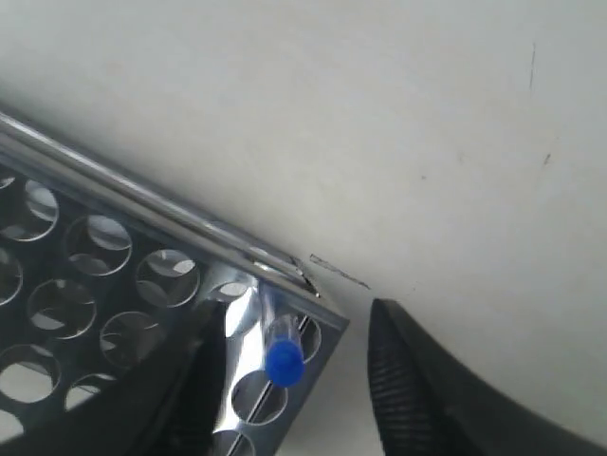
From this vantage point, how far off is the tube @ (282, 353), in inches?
Around 5.8 in.
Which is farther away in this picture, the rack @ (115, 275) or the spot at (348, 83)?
The spot at (348, 83).
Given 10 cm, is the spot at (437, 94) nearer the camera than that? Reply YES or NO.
NO.
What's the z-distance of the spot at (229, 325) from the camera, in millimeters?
Around 174 mm.
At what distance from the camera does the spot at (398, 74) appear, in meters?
Around 0.265 m.
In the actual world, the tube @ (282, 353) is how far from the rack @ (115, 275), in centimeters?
Around 6.5 cm.
